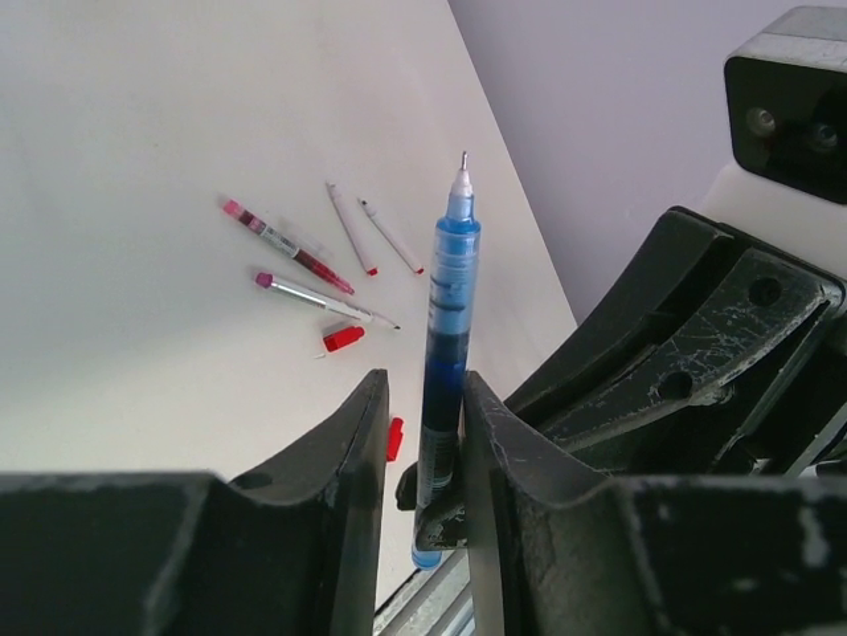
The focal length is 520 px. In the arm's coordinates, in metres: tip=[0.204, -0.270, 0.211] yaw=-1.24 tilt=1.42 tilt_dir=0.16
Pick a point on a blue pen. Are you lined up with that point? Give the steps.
Blue pen: pixel (451, 281)
Where the gripper would land, going straight down: (143, 471)
Gap right in the image ≈ -0.031 m (measured parallel to the ground, though from here the point appears right of the landing spot)
Gap up in the image ≈ 0.004 m
Image right, in the arm's axes = (cos(yaw), sin(yaw)) = (cos(-1.24), sin(-1.24)) = (0.325, -0.946)
Image up, in the arm's axes = (-sin(yaw), cos(yaw)) = (0.946, 0.325)
Move = gap right · image right + gap up · image up = -0.031 · (0.325, -0.946) + 0.004 · (0.946, 0.325) = (-0.006, 0.031) m
Goal = tip + move = (0.204, -0.270) + (-0.006, 0.031) = (0.198, -0.239) m
Distance to move = √((-0.006)² + 0.031²) = 0.032 m
Lined up (within 0.02 m)? 0.032 ≥ 0.02, so no
